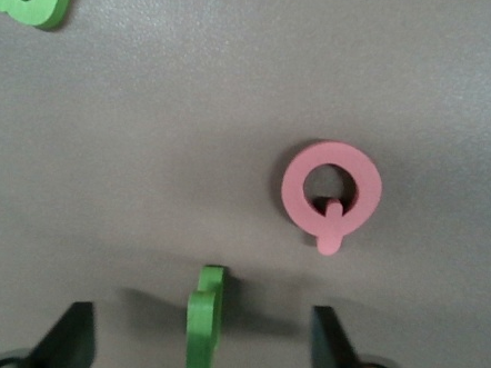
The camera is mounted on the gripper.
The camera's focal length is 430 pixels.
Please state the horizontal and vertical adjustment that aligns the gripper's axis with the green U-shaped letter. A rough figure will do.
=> Left 0.05 meters, up 0.12 meters
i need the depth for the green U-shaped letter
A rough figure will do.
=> About 0.14 meters
